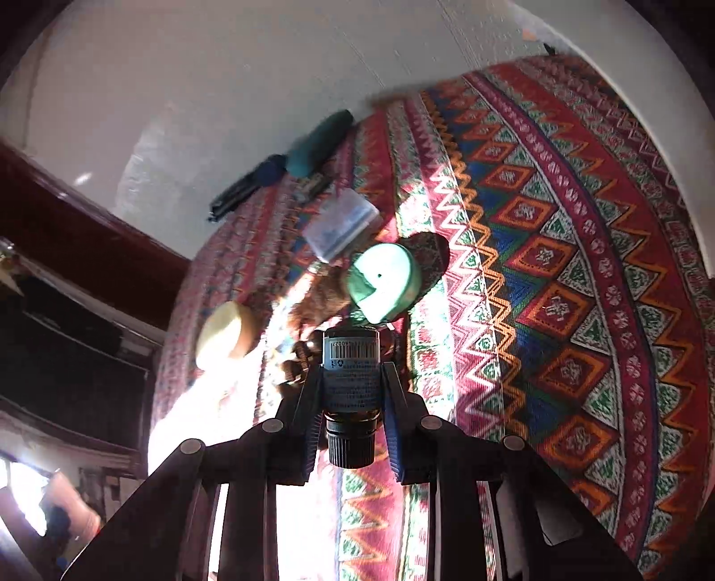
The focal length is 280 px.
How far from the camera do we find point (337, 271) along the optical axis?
27.6cm

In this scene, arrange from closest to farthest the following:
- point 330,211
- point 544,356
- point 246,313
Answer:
point 544,356 → point 330,211 → point 246,313

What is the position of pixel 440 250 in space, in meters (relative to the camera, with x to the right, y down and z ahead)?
(0.075, -0.043, 0.218)

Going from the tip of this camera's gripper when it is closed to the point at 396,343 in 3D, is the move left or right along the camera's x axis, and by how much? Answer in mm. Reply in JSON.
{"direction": "right", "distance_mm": 33}

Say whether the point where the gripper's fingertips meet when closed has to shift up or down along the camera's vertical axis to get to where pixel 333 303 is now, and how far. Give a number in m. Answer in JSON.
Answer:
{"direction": "up", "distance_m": 0.036}

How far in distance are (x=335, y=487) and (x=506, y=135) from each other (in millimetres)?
382

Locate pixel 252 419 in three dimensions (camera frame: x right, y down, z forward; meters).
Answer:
(-0.109, 0.130, 0.270)

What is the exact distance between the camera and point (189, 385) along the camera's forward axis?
1.298 feet

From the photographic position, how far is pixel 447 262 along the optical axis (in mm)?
210

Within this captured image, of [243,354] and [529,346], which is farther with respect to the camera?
[243,354]

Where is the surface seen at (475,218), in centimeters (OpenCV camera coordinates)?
(10.7, -7.2, 21.0)

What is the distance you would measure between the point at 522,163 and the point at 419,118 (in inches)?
7.86

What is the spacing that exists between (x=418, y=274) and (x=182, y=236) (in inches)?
33.07

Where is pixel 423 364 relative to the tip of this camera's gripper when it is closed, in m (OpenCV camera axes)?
(0.051, 0.007, 0.058)

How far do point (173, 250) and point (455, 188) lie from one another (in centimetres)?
93.8

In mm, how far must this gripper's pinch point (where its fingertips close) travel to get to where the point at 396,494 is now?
105

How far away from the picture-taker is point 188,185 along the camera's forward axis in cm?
58.7

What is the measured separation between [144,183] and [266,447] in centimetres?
82.9

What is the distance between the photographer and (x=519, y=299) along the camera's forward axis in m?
0.163

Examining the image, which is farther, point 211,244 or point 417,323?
point 211,244

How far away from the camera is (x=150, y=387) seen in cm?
183.7

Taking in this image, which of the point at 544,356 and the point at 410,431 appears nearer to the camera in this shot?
the point at 410,431

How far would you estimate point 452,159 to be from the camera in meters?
0.255

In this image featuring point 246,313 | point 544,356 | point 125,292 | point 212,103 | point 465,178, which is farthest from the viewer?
point 125,292

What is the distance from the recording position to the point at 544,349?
0.139 metres

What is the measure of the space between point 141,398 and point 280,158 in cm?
253.7

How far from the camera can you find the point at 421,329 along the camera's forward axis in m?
0.200
